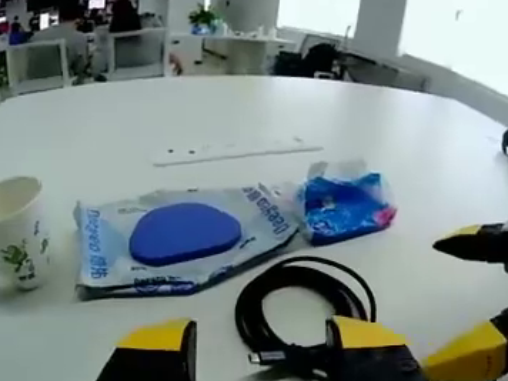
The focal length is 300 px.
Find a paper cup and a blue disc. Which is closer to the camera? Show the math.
Paper cup: at (14, 221), depth ≈ 17.5 cm
Blue disc: at (183, 231), depth ≈ 28.7 cm
Compare the depths: 17.5 < 28.7
Closer to the camera: paper cup
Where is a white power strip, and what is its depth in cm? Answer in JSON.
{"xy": [173, 156], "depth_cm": 44.5}
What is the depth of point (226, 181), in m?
0.398
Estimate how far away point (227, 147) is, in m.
0.487
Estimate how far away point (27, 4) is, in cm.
193.2
